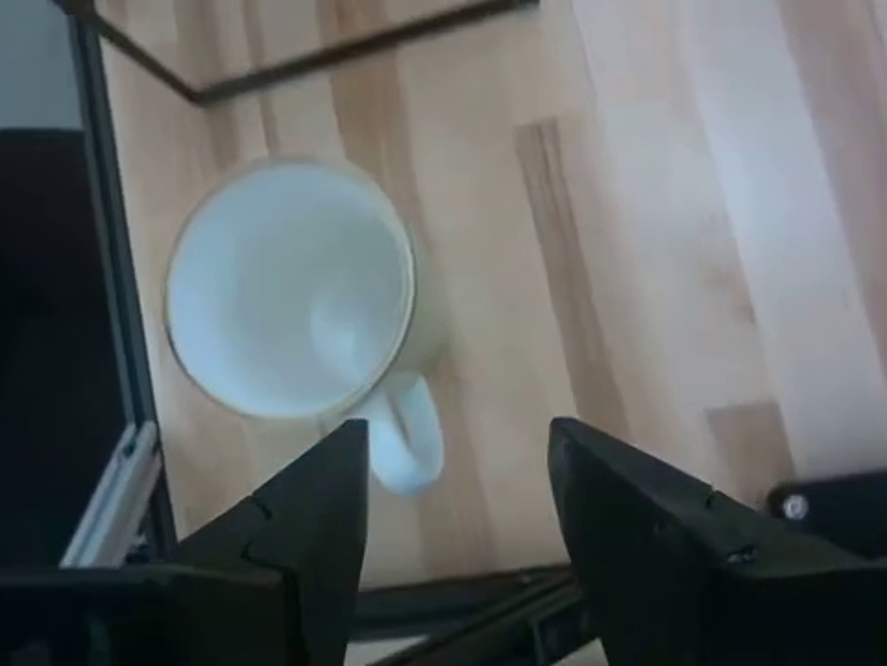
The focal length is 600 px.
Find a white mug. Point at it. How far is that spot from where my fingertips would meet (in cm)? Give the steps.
Where the fingertips would meet: at (461, 438), depth ≈ 10.9 cm
White mug: at (303, 302), depth ≈ 32.2 cm
Forward = object depth − fingertip depth = 32.2 − 10.9 = 21.3 cm
Right of the fingertips ≈ -6.4 cm
Down from the fingertips ≈ -3.6 cm
Straight-line distance = √(forward² + right² + down²) = √(21.3² + (-6.4)² + (-3.6)²) = 22.5 cm
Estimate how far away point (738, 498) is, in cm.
27.2
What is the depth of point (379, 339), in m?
0.32
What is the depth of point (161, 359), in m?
0.35
